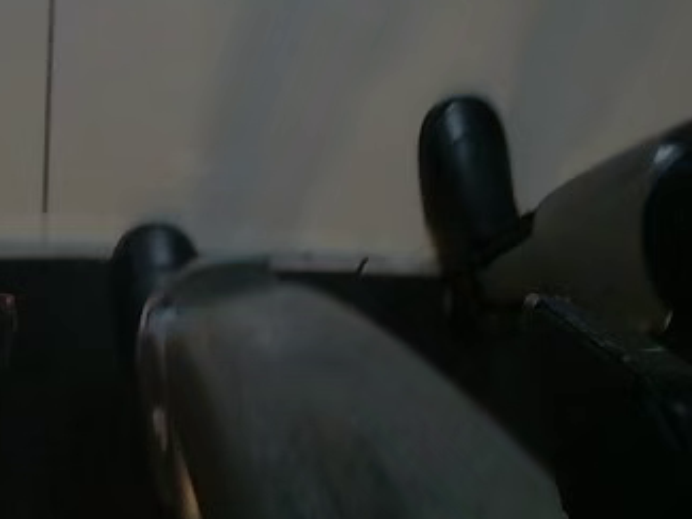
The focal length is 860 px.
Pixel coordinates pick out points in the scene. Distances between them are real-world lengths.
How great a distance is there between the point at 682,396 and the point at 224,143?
0.532m

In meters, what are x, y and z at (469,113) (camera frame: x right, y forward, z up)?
(0.086, 0.634, 0.105)

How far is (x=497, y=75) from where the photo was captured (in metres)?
0.644

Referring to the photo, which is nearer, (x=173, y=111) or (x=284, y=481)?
(x=284, y=481)

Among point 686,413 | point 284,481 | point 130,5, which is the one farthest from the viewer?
point 130,5

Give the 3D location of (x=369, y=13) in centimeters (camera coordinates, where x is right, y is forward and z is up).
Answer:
(1.5, 61.0, 17.3)

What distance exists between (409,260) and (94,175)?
23.3cm

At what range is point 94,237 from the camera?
1.894ft

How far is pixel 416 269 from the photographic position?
2.095 ft

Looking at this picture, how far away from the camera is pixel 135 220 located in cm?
58.8

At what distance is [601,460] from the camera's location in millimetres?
96

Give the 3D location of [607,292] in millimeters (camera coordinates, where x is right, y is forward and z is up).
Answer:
(119, 420, -15)

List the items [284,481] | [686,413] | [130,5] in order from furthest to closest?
[130,5]
[284,481]
[686,413]

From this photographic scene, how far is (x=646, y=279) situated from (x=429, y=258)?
26.7 centimetres

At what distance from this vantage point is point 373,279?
0.632 metres

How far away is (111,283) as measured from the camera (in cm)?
56.4

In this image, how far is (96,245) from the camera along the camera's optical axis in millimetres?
579

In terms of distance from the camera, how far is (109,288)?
0.564m

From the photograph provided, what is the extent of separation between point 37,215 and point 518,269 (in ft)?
1.037

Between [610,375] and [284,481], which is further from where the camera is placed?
[284,481]

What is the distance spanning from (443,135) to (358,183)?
0.070m

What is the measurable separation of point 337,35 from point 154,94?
0.135 meters
